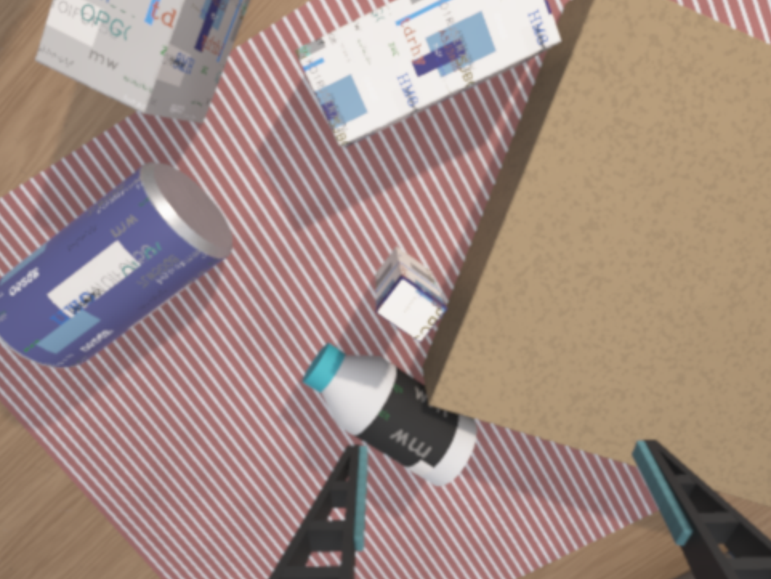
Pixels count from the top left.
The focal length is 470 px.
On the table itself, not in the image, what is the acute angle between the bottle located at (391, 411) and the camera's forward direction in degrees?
51
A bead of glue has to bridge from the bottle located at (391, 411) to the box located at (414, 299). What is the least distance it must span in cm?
4.0
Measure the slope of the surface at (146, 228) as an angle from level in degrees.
3
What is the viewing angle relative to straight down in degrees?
16
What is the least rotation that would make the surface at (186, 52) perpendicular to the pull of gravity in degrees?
90
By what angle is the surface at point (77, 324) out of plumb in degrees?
62
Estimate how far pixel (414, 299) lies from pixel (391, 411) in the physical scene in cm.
8.9
